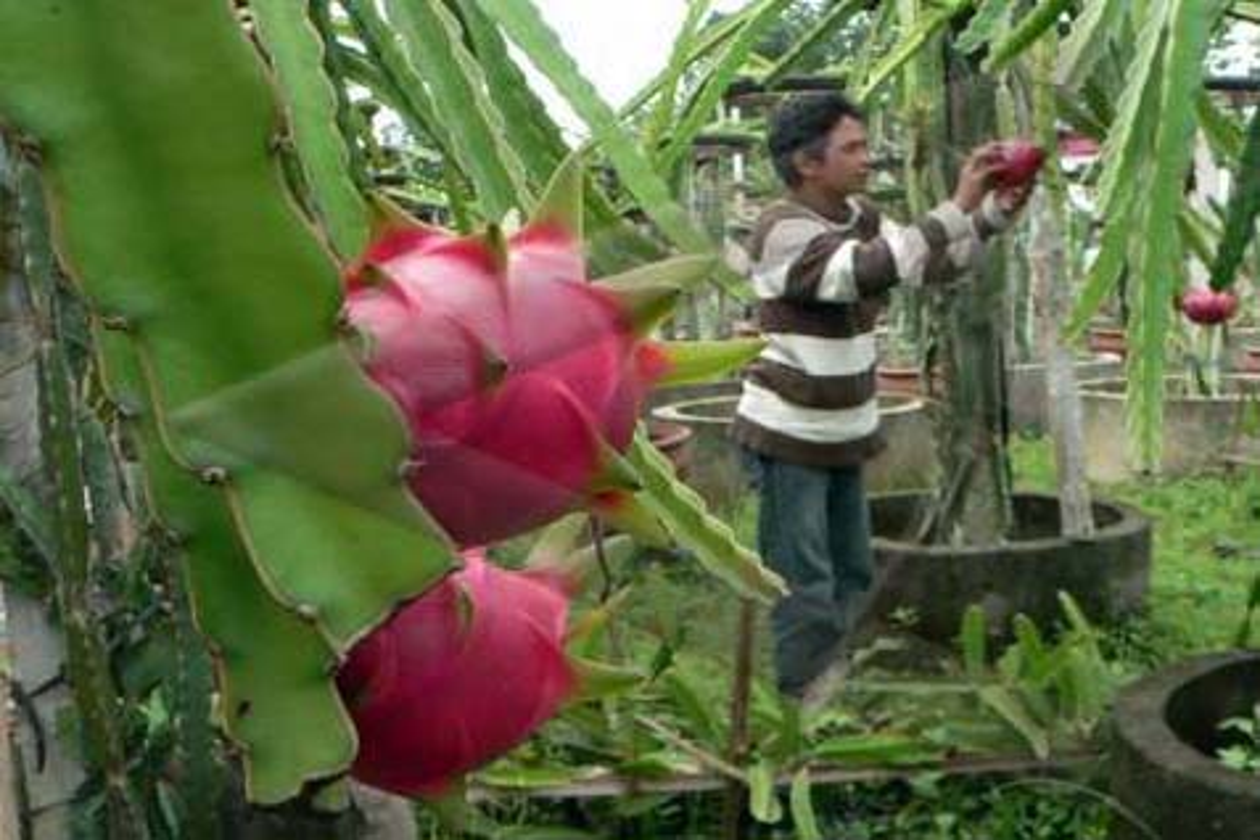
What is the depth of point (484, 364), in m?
0.24
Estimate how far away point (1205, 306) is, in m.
3.52
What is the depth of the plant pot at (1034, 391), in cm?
577.0
